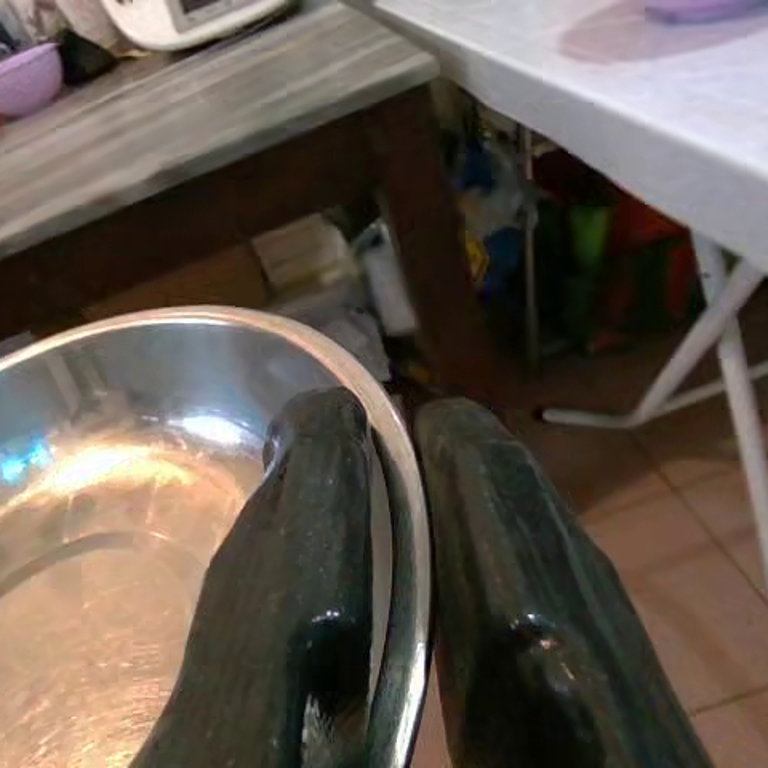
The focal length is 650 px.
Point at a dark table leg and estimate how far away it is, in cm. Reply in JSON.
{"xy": [421, 212], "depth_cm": 59.2}
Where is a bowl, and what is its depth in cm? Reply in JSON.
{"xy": [20, 84], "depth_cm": 87.7}
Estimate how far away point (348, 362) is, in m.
0.122
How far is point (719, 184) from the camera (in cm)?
27.4
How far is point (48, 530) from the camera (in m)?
0.172
